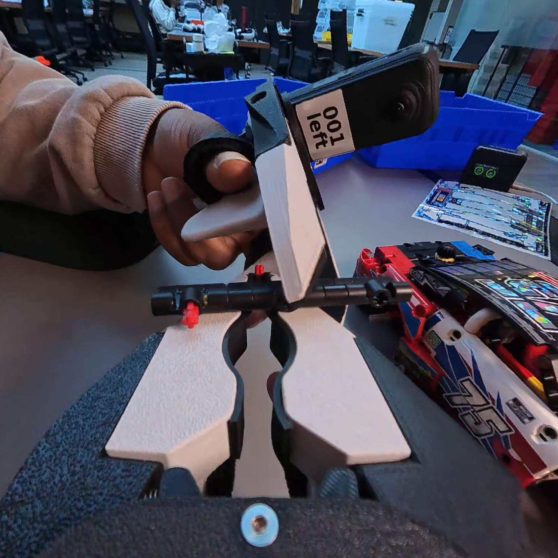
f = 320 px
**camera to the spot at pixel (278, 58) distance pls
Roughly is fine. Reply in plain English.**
Approximately 195 in.

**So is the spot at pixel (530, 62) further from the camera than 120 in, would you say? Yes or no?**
Yes.

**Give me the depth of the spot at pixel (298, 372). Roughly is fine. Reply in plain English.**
The spot at pixel (298, 372) sits about 3 in away.

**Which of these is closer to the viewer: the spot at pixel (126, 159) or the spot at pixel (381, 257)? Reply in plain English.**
The spot at pixel (126, 159).

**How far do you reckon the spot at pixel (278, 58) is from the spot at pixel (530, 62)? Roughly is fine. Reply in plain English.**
~128 in

